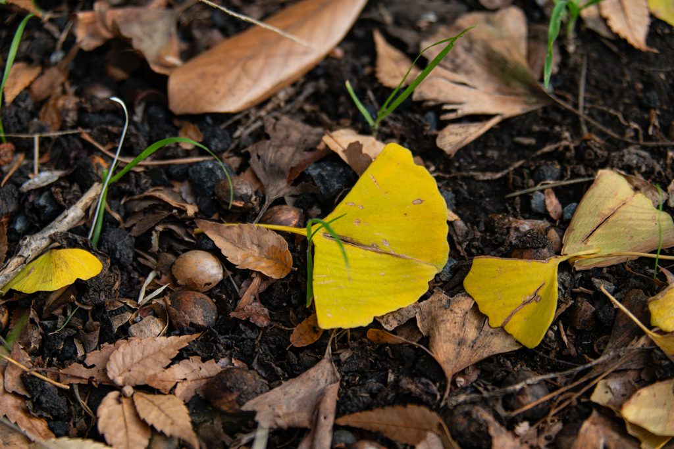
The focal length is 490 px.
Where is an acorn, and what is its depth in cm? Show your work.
Pixel: (197, 271)
Endpoints: (171, 268), (222, 273)
Size in pixels = sqrt((222 - 171)^2 + (273 - 268)^2) = 51 px
Actual size ≈ 1.8 cm
Depth = focal length * actual size / size in pixels = 490 * 1.8 / 51 = 17.3 cm
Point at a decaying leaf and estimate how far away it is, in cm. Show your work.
Pixel: (480, 75)
Endpoints: (447, 151), (513, 6)
Size in pixels = sqrt((513 - 447)^2 + (151 - 6)^2) = 159 px
Actual size ≈ 7.1 cm
Depth = focal length * actual size / size in pixels = 490 * 7.1 / 159 = 21.9 cm
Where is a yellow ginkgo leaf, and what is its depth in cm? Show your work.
Pixel: (380, 243)
Endpoints: (332, 328), (419, 166)
Size in pixels = sqrt((419 - 332)^2 + (328 - 166)^2) = 184 px
Actual size ≈ 6.3 cm
Depth = focal length * actual size / size in pixels = 490 * 6.3 / 184 = 16.8 cm
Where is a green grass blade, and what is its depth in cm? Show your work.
Pixel: (419, 77)
Endpoints: (376, 122), (471, 26)
Size in pixels = sqrt((471 - 376)^2 + (122 - 26)^2) = 135 px
Actual size ≈ 5.2 cm
Depth = focal length * actual size / size in pixels = 490 * 5.2 / 135 = 18.9 cm
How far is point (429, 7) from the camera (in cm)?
24.3
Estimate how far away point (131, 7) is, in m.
0.228
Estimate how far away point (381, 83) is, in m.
0.222
